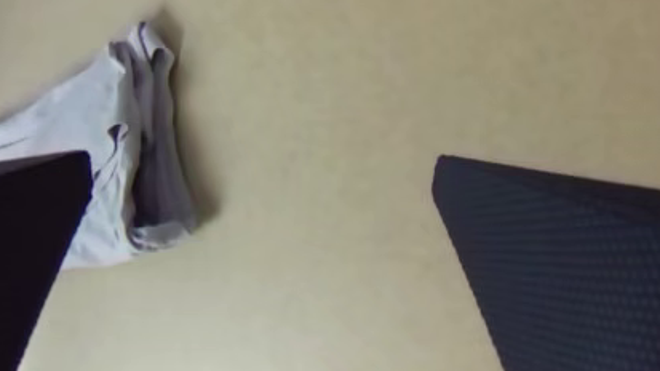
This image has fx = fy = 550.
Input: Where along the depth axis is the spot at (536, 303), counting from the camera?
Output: 3.2 inches
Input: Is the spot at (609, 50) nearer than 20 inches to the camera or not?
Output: Yes
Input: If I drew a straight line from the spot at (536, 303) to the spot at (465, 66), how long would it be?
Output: 10.1 inches
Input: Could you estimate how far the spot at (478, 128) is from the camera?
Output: 12.4 inches
